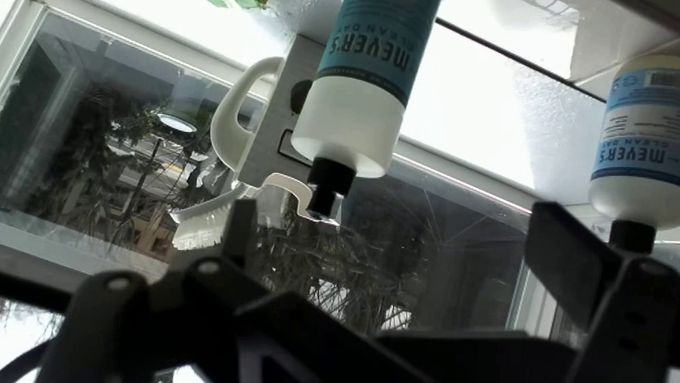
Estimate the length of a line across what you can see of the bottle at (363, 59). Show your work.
Real size ≈ 6.0 cm
Opposite edges: (326, 47), (415, 76)
Size in the image = sqrt((415 - 326)^2 + (76 - 47)^2) = 94 px
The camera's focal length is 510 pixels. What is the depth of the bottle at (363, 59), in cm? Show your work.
Depth = focal length * real size / size in the image = 510 * 6.0 / 94 = 32.6 cm
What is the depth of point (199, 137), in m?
0.803
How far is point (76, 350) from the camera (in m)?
0.088
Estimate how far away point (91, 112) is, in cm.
74.4
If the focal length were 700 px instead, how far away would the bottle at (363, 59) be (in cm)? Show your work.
Depth = focal length * real size / size in the image = 700 * 6.0 / 94 = 44.7 cm
